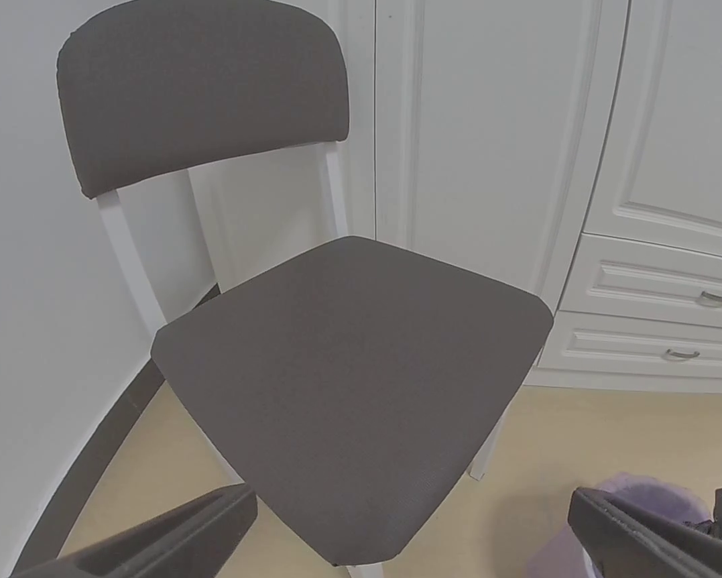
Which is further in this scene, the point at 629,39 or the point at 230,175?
the point at 230,175

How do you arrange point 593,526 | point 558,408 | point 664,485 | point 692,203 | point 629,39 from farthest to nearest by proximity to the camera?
point 558,408, point 692,203, point 629,39, point 664,485, point 593,526

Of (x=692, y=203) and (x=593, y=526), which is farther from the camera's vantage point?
(x=692, y=203)

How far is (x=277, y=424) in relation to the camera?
274 mm

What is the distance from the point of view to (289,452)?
0.25 metres

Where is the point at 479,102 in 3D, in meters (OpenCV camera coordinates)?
(0.186, -0.310, 0.518)

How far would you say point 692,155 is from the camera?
17.55 inches

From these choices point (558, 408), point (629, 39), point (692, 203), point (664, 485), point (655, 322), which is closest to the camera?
point (664, 485)

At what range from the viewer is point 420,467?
0.767 feet

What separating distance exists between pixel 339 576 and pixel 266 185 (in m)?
0.73

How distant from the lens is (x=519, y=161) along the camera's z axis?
550mm

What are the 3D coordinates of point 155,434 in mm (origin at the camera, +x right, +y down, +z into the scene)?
(-521, 346, 764)

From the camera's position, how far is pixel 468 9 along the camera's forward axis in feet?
1.45

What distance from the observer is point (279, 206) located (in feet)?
2.24

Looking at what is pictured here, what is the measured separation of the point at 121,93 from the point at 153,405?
806mm

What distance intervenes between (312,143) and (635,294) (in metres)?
0.71

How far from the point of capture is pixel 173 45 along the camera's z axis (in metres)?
0.32

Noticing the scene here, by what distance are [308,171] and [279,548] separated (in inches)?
27.52

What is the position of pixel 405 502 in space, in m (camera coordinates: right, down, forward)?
(0.028, 0.148, 0.213)

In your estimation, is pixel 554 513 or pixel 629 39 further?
pixel 554 513

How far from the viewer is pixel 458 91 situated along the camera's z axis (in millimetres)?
516

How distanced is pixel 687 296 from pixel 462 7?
2.425 ft

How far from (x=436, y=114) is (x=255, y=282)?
1.295ft
